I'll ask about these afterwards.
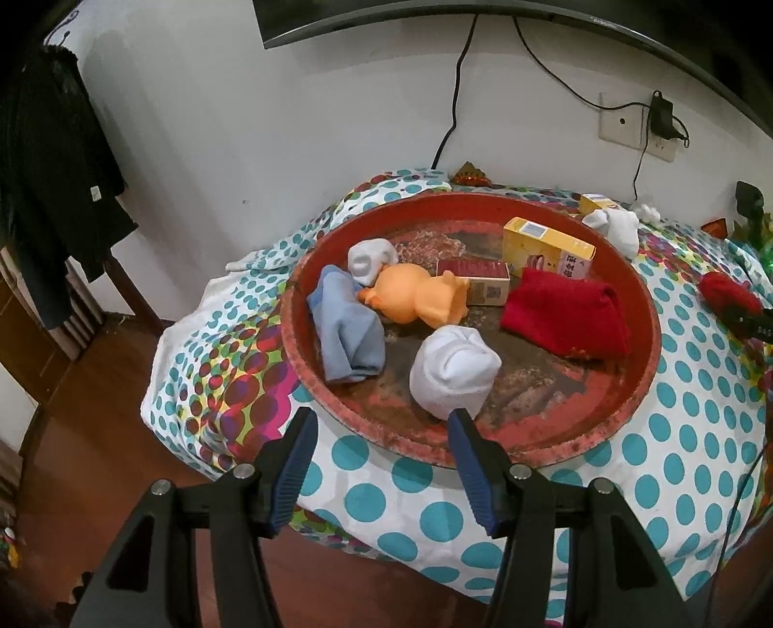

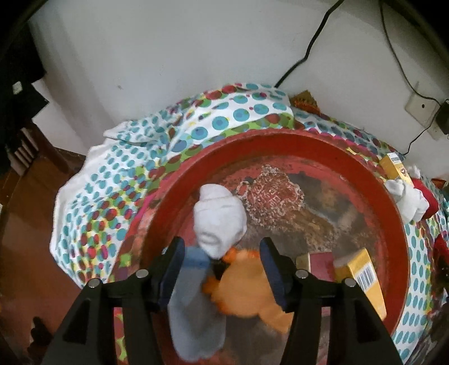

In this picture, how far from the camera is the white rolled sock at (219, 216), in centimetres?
14.2 cm
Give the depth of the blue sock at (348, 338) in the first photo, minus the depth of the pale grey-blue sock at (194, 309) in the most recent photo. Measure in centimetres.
8.7 cm
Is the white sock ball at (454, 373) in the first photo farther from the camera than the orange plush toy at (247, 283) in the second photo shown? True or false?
true
